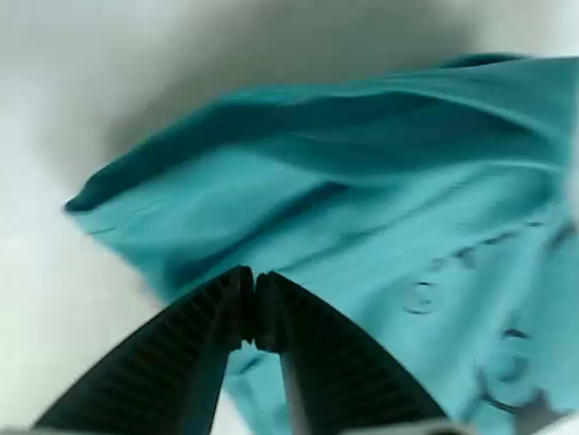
the point at (164,155) distance from lens - 15.9 centimeters
the point at (164,155) to the point at (44,206) dist - 5.5 centimeters
the point at (69,32) ↔ the point at (48,1) distance - 1.0 centimeters
